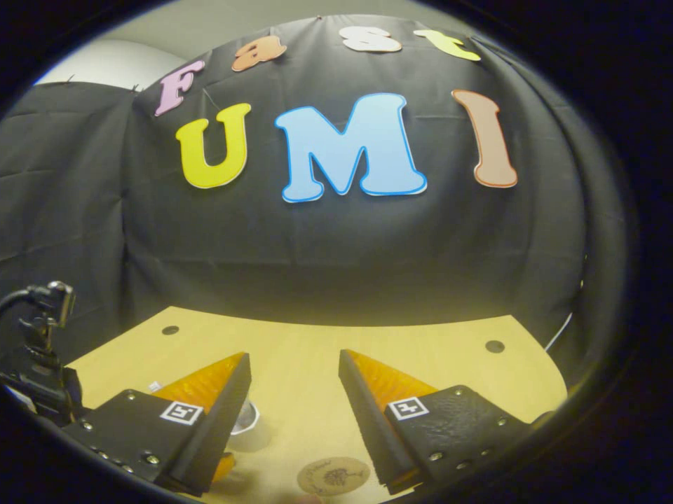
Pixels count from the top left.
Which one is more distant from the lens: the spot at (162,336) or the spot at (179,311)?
The spot at (179,311).
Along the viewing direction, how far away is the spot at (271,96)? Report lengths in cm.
Around 51.2 centimetres.
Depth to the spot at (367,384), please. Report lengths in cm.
Roughly 9.9 centimetres from the viewpoint.
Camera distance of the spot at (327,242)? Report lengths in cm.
Roughly 58.1 centimetres from the viewpoint.
